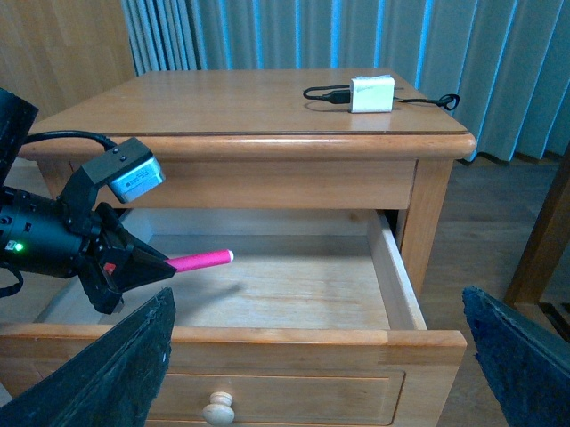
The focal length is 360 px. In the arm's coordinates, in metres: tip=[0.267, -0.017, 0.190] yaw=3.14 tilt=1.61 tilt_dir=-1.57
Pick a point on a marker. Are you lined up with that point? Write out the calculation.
Marker: pixel (200, 260)
Where the gripper would land, going straight down: below the image
Error right in the image ≈ -0.100 m
Error up in the image ≈ 0.223 m
Image right, in the arm's axes = (cos(yaw), sin(yaw)) = (cos(3.14), sin(3.14)) = (-1.000, 0.002)
Image up, in the arm's axes = (-sin(yaw), cos(yaw)) = (-0.002, -1.000)
Move = error right × image right + error up × image up = -0.100 × (-1.000, 0.002) + 0.223 × (-0.002, -1.000) = (0.100, -0.223) m
Goal = tip + move = (0.267, -0.017) + (0.100, -0.223) = (0.367, -0.240) m
Distance to move = √(0.100² + (-0.223)²) = 0.244 m
Lined up (within 0.02 m)? 0.244 ≥ 0.02, so no
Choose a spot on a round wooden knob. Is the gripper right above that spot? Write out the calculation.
Round wooden knob: pixel (218, 414)
Where the gripper would land, going straight down: below the image
Error right in the image ≈ -0.067 m
Error up in the image ≈ 0.092 m
Image right, in the arm's axes = (cos(yaw), sin(yaw)) = (cos(3.14), sin(3.14)) = (-1.000, 0.002)
Image up, in the arm's axes = (-sin(yaw), cos(yaw)) = (-0.002, -1.000)
Move = error right × image right + error up × image up = -0.067 × (-1.000, 0.002) + 0.092 × (-0.002, -1.000) = (0.067, -0.092) m
Goal = tip + move = (0.267, -0.017) + (0.067, -0.092) = (0.334, -0.109) m
Distance to move = √(0.067² + (-0.092)²) = 0.114 m
Lined up (within 0.02 m)? 0.114 ≥ 0.02, so no
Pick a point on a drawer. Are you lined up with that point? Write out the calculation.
Drawer: pixel (267, 336)
Where the gripper would land, going straight down: below the image
Error right in the image ≈ -0.026 m
Error up in the image ≈ 0.107 m
Image right, in the arm's axes = (cos(yaw), sin(yaw)) = (cos(3.14), sin(3.14)) = (-1.000, 0.002)
Image up, in the arm's axes = (-sin(yaw), cos(yaw)) = (-0.002, -1.000)
Move = error right × image right + error up × image up = -0.026 × (-1.000, 0.002) + 0.107 × (-0.002, -1.000) = (0.026, -0.107) m
Goal = tip + move = (0.267, -0.017) + (0.026, -0.107) = (0.293, -0.124) m
Distance to move = √(0.026² + (-0.107)²) = 0.110 m
Lined up (within 0.02 m)? 0.110 ≥ 0.02, so no
